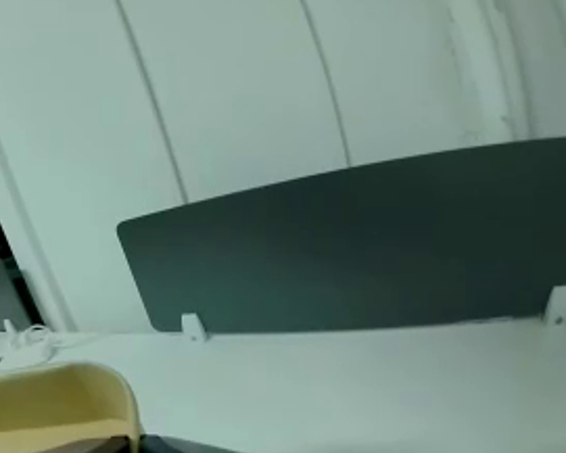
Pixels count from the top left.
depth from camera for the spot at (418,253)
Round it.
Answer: 0.47 meters, roughly.
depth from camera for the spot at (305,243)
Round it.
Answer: 0.48 meters, roughly.
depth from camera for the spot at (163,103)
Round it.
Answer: 0.56 meters, roughly.
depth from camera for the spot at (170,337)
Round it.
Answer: 0.58 meters, roughly.
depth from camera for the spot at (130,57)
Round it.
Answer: 0.54 meters, roughly.
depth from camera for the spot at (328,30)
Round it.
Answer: 0.52 meters, roughly.
